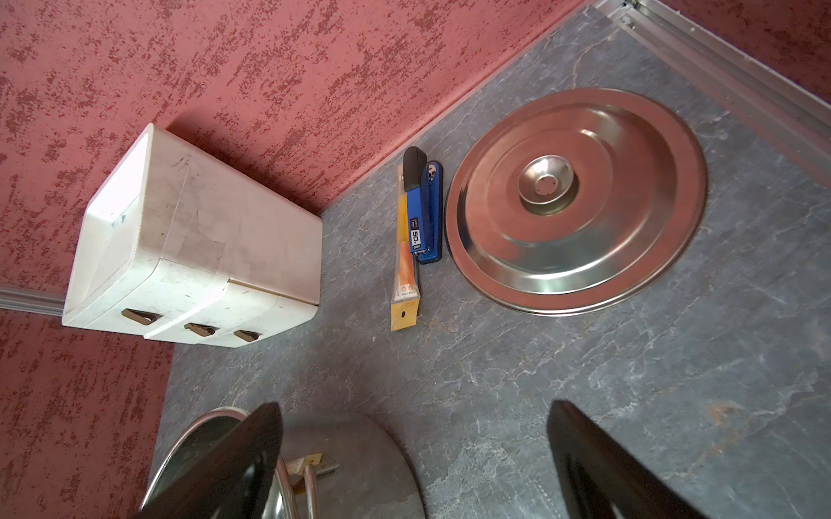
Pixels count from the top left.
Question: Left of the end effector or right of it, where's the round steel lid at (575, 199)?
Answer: Right

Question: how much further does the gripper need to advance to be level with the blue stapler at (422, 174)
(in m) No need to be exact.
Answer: 0.34 m

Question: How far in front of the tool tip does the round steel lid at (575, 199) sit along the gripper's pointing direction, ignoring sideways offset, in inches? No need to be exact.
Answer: 9 in

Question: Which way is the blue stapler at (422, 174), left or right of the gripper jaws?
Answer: Right

